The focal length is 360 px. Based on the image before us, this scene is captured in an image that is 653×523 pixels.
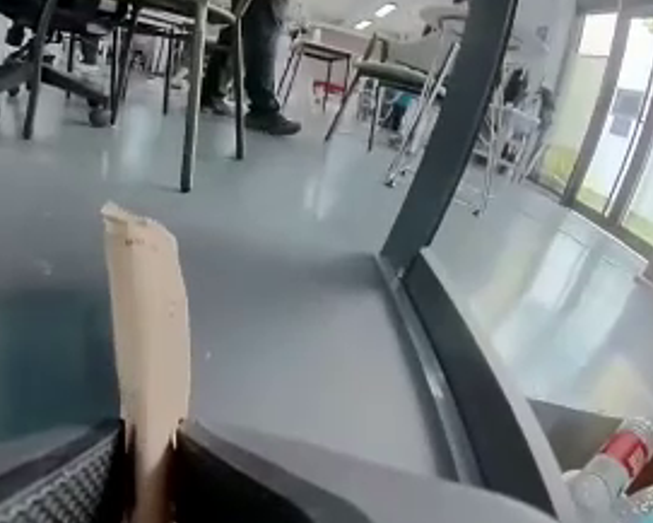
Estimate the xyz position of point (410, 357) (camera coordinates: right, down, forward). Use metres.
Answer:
(0.051, 0.055, 0.226)

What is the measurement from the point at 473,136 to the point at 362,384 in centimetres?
20.8

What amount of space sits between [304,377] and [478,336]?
0.11m

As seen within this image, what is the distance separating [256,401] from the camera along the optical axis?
0.15 meters

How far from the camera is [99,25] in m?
0.80

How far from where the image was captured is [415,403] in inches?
7.60

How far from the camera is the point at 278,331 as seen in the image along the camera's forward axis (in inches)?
7.89

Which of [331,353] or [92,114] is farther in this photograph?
[92,114]

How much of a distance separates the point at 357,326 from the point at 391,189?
3.880ft

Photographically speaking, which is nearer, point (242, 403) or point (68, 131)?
point (242, 403)

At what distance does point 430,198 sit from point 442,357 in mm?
137

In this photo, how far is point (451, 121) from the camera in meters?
0.30

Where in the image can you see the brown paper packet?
[148, 336]

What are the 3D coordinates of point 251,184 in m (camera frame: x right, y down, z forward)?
(-0.166, -0.181, 0.843)

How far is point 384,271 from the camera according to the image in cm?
32.3

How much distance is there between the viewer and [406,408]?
0.612 feet

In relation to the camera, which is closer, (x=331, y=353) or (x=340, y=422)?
(x=340, y=422)

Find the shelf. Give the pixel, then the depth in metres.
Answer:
[239, 283], 0.228 metres

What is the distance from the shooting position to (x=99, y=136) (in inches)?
32.06
